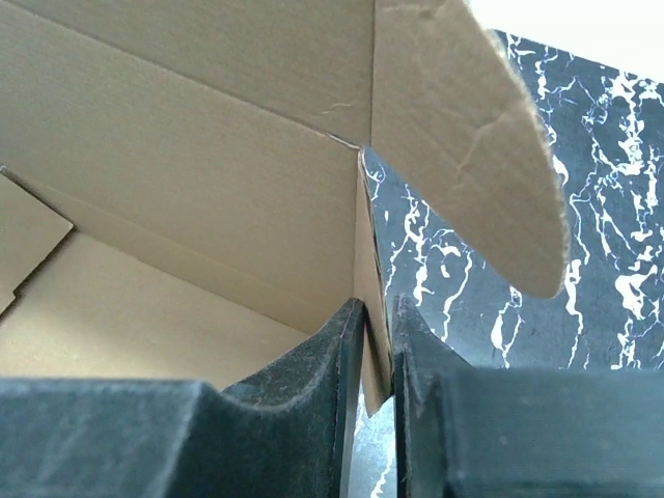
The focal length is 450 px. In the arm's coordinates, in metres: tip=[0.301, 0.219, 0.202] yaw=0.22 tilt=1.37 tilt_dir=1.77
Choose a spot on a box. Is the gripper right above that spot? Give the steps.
Box: at (176, 118)
Going straight down, the gripper lands at: (355, 407)
Offset right in the image ≈ -0.073 m
Offset up in the image ≈ 0.063 m
Image right, in the arm's axes = (cos(yaw), sin(yaw)) = (cos(0.22), sin(0.22)) = (0.976, 0.218)
Image up, in the arm's axes = (-sin(yaw), cos(yaw)) = (-0.218, 0.976)
Move = offset right × image right + offset up × image up = -0.073 × (0.976, 0.218) + 0.063 × (-0.218, 0.976) = (-0.085, 0.046) m
New position = tip + move = (0.301, 0.219) + (-0.085, 0.046) = (0.216, 0.265) m
Length of the move = √((-0.085)² + 0.046²) = 0.097 m
Lined up (within 0.02 m)? 0.097 ≥ 0.02, so no
